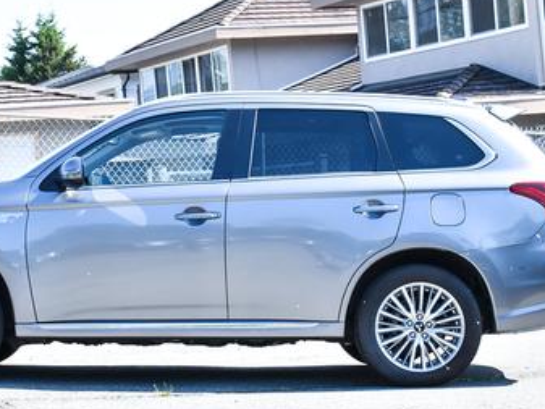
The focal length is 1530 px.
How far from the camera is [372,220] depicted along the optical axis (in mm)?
9352

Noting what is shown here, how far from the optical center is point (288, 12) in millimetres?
36098

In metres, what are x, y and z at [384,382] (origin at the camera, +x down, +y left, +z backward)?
(1.10, -0.69, -9.47)

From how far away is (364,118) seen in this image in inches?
380

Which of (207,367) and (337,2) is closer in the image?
(207,367)

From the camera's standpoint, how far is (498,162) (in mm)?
9571

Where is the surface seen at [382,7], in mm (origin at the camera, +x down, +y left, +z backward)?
(-3892, -2165, -30501)

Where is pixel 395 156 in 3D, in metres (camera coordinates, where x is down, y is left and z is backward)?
(-0.30, -0.76, -9.58)

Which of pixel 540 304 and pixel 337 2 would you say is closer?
pixel 540 304

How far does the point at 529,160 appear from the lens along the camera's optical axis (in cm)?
964

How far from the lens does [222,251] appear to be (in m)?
9.36

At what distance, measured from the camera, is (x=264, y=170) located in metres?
9.54

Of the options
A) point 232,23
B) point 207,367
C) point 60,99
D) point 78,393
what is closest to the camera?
point 78,393

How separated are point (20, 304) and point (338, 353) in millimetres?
2948

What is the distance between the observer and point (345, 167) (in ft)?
31.4

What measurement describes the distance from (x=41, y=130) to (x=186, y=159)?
17170 mm

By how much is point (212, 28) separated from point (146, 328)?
85.1 ft

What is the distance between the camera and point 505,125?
9839mm

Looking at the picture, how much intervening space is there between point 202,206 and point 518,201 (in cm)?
193

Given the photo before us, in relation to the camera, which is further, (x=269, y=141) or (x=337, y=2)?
(x=337, y=2)

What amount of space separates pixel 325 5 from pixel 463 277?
22.9 m

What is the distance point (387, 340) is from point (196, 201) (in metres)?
1.44

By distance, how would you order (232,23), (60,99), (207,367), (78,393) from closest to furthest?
(78,393)
(207,367)
(60,99)
(232,23)
